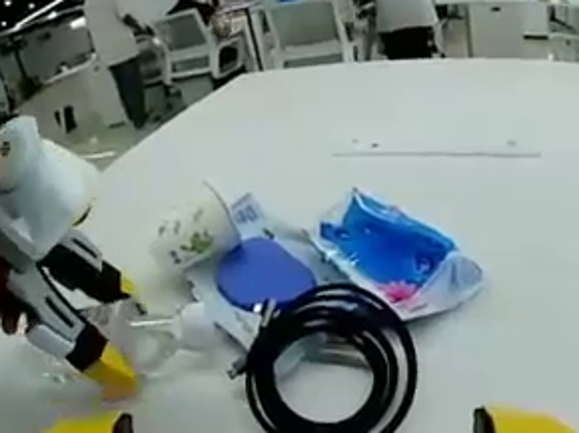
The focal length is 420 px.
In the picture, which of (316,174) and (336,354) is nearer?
(336,354)

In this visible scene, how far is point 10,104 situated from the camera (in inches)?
189.32

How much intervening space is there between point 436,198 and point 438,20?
2746mm

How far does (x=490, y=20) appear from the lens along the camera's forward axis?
100.85 inches

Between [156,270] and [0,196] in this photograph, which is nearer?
[0,196]

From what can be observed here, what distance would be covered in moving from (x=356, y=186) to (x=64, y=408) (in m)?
0.397

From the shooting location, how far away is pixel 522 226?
375 millimetres

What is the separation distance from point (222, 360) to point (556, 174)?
434 mm

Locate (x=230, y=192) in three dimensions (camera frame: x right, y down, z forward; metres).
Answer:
(-0.078, -0.032, 0.558)

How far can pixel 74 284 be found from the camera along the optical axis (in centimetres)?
30.8

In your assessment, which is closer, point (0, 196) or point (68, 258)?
point (0, 196)

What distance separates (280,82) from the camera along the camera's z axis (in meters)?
1.053

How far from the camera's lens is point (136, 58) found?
3.396 metres

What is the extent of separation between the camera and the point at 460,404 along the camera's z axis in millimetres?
236

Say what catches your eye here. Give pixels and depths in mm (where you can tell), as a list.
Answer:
- oval case (264, 274): 374 mm
- cup (190, 230): 378 mm
- packet (390, 246): 352 mm
- cable (330, 366)

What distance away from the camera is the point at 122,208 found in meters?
0.593

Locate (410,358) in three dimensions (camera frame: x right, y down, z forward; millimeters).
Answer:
(75, 88, 245)

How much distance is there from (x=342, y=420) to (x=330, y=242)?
167 millimetres
